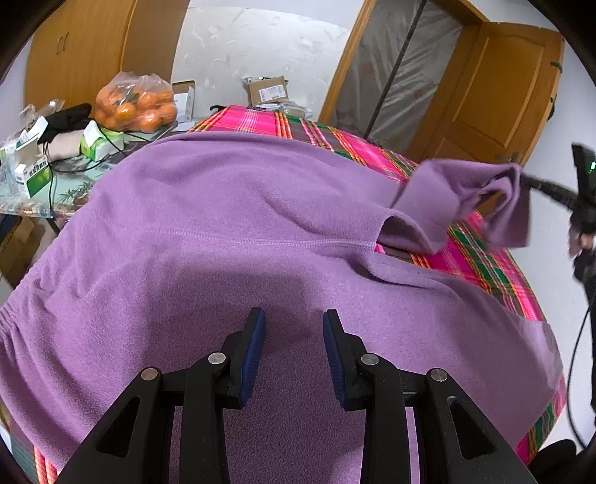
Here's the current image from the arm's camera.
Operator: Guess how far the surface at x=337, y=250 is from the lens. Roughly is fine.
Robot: 0.17 m.
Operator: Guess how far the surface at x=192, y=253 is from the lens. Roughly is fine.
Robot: 0.14 m.
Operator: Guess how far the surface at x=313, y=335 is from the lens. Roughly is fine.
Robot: 0.13 m.
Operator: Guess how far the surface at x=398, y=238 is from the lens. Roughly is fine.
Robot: 0.21 m.
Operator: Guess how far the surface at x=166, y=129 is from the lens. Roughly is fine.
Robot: 0.59 m.
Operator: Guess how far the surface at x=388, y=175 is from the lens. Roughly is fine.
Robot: 0.39 m.
